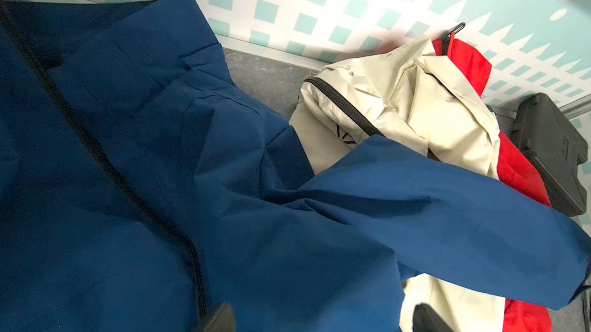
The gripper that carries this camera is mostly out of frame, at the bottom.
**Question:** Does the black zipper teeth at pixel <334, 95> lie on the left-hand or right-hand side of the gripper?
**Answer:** right

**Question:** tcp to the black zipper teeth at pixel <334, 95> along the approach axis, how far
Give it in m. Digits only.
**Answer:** 0.249

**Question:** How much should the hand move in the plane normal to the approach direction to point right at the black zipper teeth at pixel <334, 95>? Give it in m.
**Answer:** right 0.016; up 0.031

